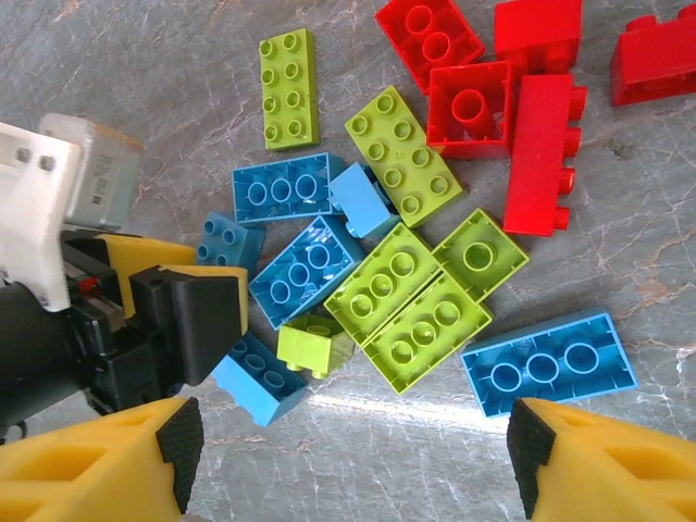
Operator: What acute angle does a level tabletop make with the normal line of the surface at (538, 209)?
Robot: 89 deg
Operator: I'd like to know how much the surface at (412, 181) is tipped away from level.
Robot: 2 deg
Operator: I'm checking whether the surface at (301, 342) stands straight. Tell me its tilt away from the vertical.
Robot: 84 deg
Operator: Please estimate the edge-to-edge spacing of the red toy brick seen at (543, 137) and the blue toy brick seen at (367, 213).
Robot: 0.05 metres
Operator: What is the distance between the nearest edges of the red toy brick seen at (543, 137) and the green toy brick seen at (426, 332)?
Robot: 0.04 metres
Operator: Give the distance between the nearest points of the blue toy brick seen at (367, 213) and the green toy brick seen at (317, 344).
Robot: 0.05 metres
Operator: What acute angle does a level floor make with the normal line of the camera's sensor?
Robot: 64 deg
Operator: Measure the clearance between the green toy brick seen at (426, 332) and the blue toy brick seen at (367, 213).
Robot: 0.03 metres
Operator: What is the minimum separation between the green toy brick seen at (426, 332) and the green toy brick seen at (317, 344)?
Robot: 0.01 metres
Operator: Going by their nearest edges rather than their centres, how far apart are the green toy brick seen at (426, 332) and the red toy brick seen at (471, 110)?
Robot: 0.05 metres
